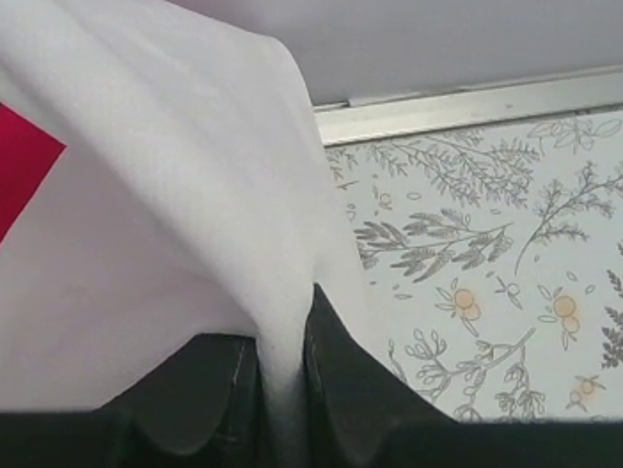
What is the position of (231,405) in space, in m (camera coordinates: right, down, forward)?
(-0.010, 0.020, 0.083)

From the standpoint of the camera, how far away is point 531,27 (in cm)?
34.9

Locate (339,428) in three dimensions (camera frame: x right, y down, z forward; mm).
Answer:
(3, 20, 72)

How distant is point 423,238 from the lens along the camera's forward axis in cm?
37.7

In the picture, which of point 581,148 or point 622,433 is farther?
point 581,148

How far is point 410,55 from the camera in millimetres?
356

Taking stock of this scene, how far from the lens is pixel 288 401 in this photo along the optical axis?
100 mm

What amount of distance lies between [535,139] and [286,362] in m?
0.339

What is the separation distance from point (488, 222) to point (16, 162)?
24.4 centimetres

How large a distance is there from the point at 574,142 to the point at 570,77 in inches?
1.71

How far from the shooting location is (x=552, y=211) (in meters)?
0.396

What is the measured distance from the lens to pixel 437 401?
0.356m

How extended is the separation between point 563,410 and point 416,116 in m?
0.177

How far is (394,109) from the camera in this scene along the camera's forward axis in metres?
0.398

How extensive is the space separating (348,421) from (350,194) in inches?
11.93

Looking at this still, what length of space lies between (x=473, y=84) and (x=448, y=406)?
0.186 meters

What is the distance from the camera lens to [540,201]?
396 millimetres

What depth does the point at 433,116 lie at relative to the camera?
1.313 feet

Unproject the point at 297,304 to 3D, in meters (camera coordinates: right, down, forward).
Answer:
(-0.002, 0.011, 0.111)
